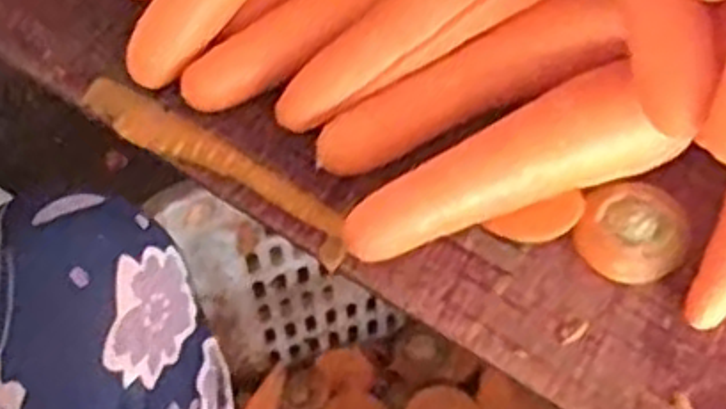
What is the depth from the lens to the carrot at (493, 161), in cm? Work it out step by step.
Edges: (351, 255), (682, 142)
Real size across the view ≈ 16.7 cm
Size in the image = √((682 − 351)² + (255 − 142)²) = 350 px
Focal length ≈ 1040 px
Distance = focal length × real size ÷ size in the image = 1040 × 16.7 ÷ 350 = 49.6 cm
